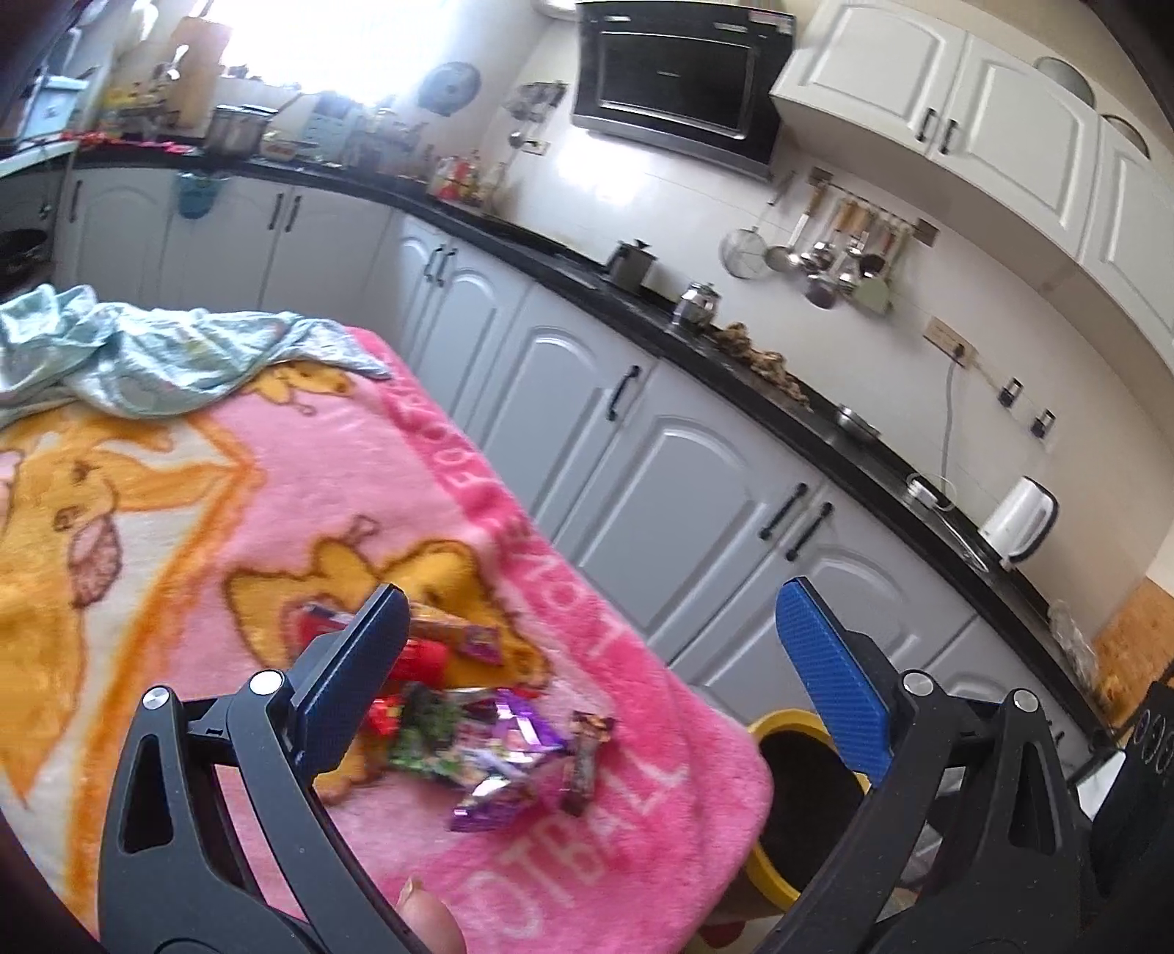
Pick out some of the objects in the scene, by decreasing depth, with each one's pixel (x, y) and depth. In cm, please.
metal ladle: [780, 258], 116.8 cm
silver metal kettle: [696, 308], 110.9 cm
metal ladle: [849, 277], 102.7 cm
brown candy bar: [480, 643], 27.9 cm
brown candy bar: [591, 731], 26.3 cm
purple candy wrapper: [491, 744], 20.5 cm
red candy wrapper: [384, 714], 20.4 cm

